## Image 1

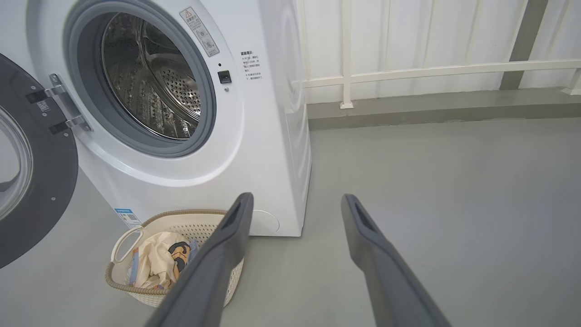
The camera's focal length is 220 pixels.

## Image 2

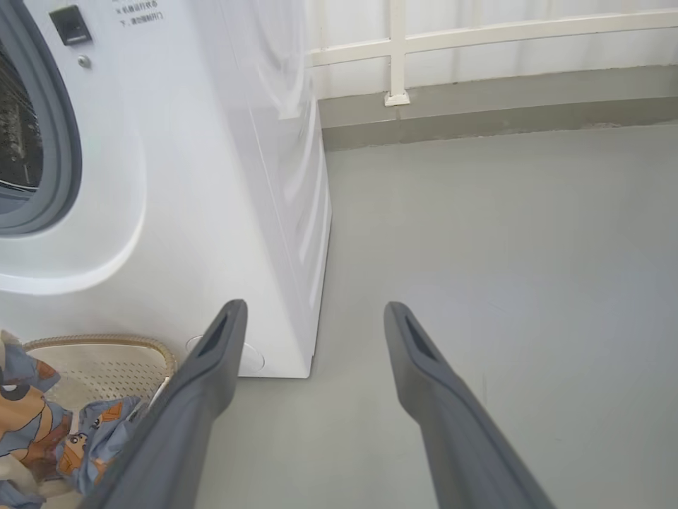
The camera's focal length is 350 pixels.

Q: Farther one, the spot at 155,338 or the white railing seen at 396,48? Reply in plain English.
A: the white railing seen at 396,48
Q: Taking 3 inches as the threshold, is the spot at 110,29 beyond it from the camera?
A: yes
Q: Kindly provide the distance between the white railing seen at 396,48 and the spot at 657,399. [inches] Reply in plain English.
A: Approximately 34.6 inches.
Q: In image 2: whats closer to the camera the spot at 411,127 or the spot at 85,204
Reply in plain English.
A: The spot at 85,204, I think.
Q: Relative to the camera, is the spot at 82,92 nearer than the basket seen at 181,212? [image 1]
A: yes
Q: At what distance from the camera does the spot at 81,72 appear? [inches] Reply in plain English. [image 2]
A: Looks like 8.9 inches.
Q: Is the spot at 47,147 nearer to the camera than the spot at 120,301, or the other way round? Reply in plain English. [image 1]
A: That's the spot at 47,147.
